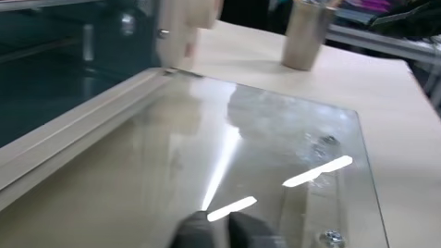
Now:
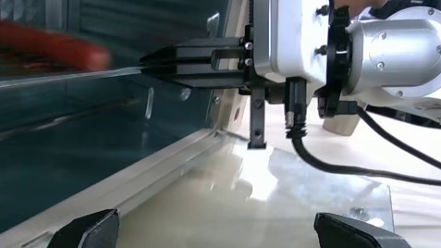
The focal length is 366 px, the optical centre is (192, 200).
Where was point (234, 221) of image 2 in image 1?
[193, 166]
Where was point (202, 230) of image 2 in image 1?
[157, 179]
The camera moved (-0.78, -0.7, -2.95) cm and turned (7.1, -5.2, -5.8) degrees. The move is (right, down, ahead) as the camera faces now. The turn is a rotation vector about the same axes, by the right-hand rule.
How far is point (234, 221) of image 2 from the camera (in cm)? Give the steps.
Same point in image 1: (193, 166)
Lens distortion: small
Corrected for the turn = (193, 166) rotated by (-7.1, 5.2, 5.8) degrees = (227, 213)
Shift in y = 213 - 221 = -8 px, too small to triangulate
Estimated depth ~ 26.8 cm
